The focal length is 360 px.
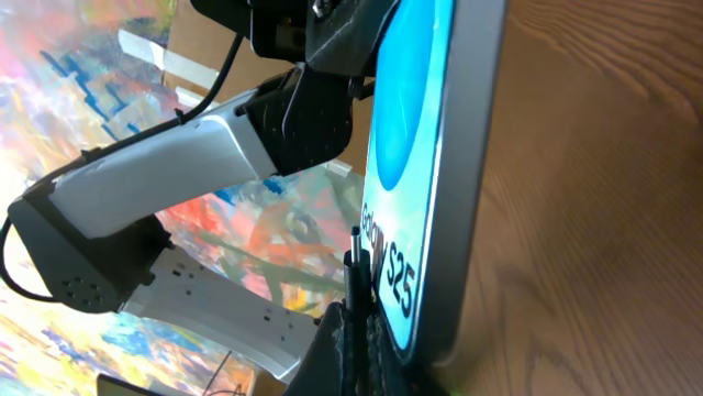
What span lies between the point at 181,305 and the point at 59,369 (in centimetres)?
191.7

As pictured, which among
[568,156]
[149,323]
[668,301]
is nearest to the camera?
[668,301]

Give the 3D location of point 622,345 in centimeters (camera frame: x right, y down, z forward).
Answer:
(20.3, 11.1, 26.1)

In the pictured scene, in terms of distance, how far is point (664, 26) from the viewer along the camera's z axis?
342 mm

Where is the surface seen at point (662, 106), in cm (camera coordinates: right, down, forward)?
(27.5, -7.8, 30.8)

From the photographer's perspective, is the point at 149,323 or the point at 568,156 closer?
the point at 568,156

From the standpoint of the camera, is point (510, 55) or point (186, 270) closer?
point (186, 270)

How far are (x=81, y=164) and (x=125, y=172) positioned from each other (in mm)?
49

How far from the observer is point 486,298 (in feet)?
1.367

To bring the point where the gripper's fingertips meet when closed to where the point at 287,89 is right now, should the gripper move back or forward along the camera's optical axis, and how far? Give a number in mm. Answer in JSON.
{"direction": "forward", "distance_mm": 143}

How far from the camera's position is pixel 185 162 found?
10.34 inches

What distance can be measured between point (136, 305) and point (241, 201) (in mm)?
710

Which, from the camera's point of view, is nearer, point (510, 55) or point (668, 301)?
point (668, 301)

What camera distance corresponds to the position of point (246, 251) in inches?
44.66

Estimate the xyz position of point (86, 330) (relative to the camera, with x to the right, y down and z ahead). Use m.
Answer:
(-1.100, 0.564, 1.480)

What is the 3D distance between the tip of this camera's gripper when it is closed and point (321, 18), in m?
0.095

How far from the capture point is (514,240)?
0.413 m

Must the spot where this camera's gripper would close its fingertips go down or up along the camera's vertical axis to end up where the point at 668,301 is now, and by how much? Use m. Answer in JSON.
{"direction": "down", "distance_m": 0.039}

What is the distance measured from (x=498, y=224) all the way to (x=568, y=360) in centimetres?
18.7

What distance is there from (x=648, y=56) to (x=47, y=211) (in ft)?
1.810

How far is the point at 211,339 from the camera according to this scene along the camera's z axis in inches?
14.05

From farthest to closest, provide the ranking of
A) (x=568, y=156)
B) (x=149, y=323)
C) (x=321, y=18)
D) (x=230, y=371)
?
(x=230, y=371), (x=149, y=323), (x=568, y=156), (x=321, y=18)

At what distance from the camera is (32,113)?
87.9 cm

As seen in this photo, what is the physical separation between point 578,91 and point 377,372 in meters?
0.463

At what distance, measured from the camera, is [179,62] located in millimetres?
788

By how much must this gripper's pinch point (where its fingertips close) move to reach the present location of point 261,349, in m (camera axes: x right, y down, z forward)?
(-0.089, 0.124, 0.274)

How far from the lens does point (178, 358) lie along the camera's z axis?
1550mm
